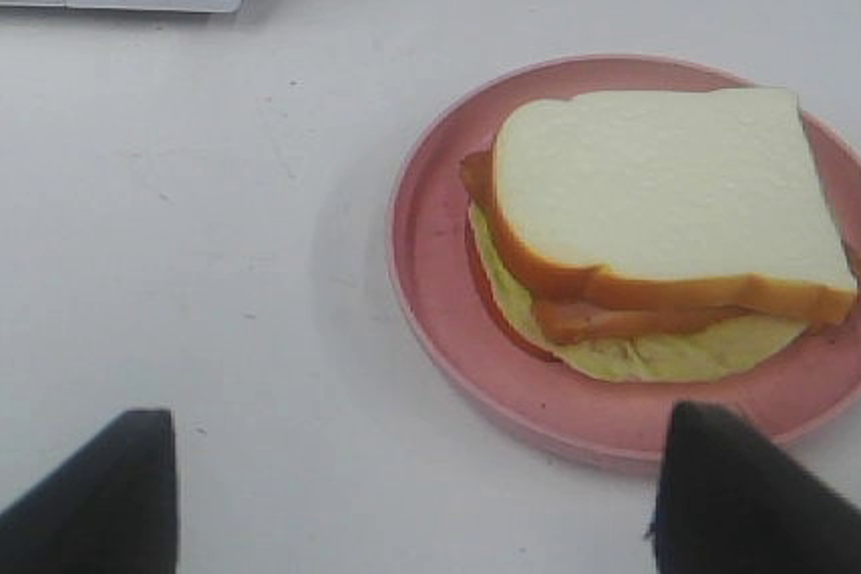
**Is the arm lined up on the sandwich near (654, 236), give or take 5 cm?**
No.

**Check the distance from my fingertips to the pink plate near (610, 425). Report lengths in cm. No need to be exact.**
28 cm.

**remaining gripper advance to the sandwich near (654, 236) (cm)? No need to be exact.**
25 cm.

